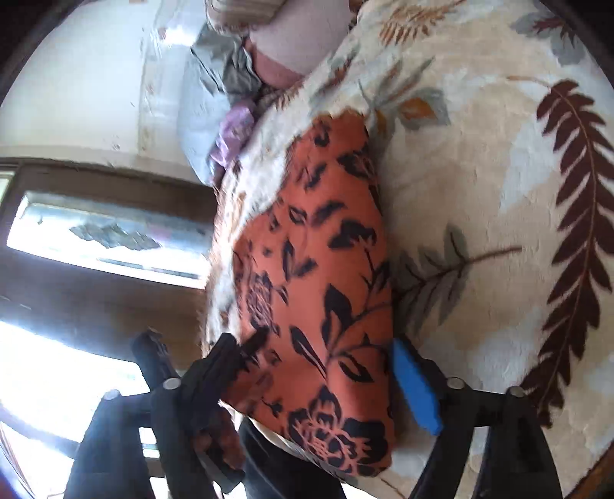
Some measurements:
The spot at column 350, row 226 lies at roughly 14 centimetres from the camera.
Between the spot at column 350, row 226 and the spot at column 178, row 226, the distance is 120 centimetres.
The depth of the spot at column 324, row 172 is 16 centimetres.
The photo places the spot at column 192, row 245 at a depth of 111 centimetres.
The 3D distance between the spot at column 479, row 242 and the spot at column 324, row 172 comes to 11 centimetres.
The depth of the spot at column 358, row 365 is 11 centimetres.
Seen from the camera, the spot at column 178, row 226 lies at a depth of 107 centimetres.
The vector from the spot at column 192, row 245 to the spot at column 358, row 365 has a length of 120 centimetres.
